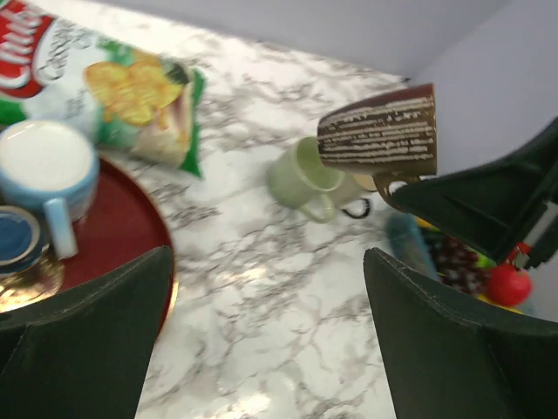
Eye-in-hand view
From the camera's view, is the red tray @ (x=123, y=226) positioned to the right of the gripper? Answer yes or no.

no

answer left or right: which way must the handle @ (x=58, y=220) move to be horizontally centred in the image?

right

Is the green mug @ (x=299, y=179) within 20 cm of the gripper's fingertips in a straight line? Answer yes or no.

no

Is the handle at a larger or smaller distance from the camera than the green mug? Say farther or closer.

closer

